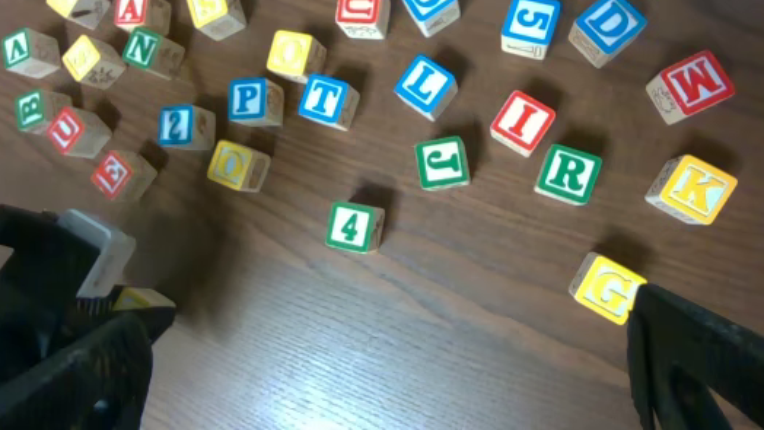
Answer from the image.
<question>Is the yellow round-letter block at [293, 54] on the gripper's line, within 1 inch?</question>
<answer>No.</answer>
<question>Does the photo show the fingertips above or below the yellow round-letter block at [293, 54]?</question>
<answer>Below.</answer>
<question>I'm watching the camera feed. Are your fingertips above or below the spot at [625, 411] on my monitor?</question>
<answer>Above.</answer>
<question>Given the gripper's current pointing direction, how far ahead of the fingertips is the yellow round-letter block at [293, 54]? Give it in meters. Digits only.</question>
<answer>0.269</answer>
